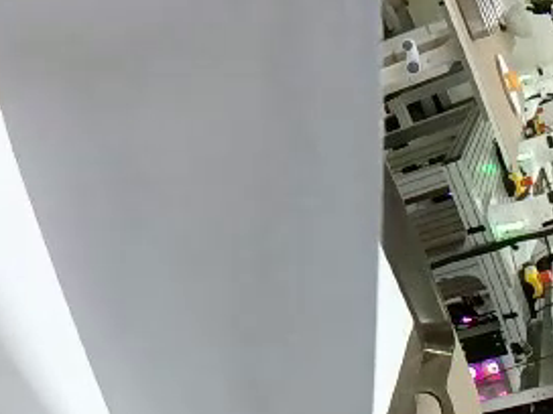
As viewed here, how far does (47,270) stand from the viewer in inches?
12.31

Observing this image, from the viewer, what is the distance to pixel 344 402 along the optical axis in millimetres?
143

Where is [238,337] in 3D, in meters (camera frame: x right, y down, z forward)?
(-0.009, 0.031, 0.171)

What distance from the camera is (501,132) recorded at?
2.008m

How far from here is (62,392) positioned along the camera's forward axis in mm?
297

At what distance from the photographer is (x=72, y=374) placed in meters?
0.305

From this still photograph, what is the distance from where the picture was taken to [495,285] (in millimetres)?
2081

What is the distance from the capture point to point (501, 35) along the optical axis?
8.555 feet

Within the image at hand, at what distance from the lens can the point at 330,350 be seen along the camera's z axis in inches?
5.68

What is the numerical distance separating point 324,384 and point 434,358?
57.0 centimetres

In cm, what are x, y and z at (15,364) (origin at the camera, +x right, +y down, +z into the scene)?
(-10.6, 6.2, 27.9)

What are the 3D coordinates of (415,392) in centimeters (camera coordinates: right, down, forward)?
(12.5, 16.7, 63.9)

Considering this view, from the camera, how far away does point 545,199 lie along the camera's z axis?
81.75 inches
